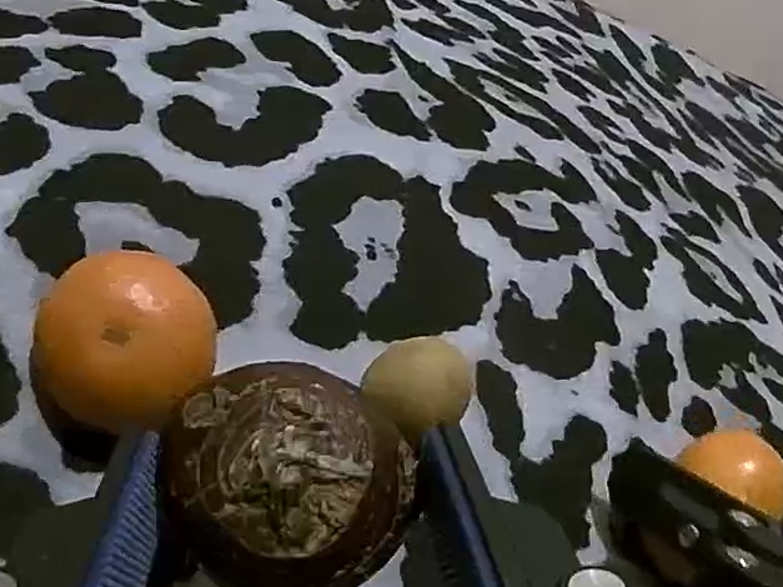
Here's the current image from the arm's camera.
For the dark brown fruit located at <289, 490> and the small tan fruit located at <421, 382>, which is farther from the camera? Answer: small tan fruit
Quick one: is the dark brown fruit located at <289, 490> under 2 inches wide? (yes/no) Answer: Yes
